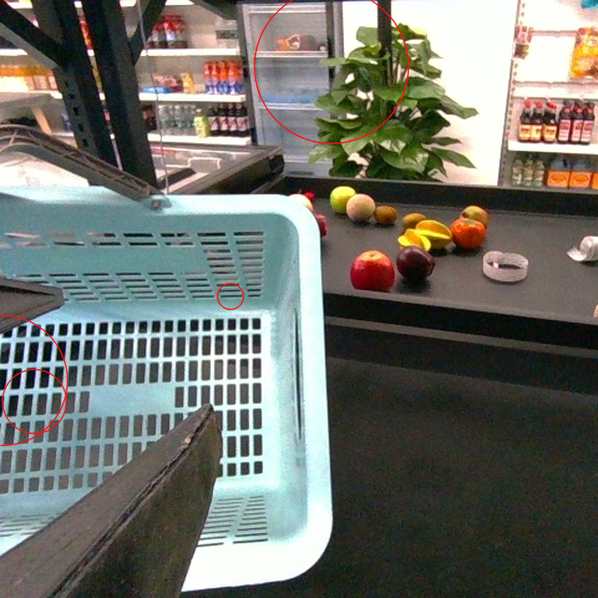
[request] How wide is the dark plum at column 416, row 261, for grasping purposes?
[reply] Roughly 8.6 cm
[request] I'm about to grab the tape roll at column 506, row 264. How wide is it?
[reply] Roughly 9.9 cm
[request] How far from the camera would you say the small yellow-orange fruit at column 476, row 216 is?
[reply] Roughly 128.9 cm
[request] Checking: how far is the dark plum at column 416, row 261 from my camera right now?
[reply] Roughly 109.2 cm
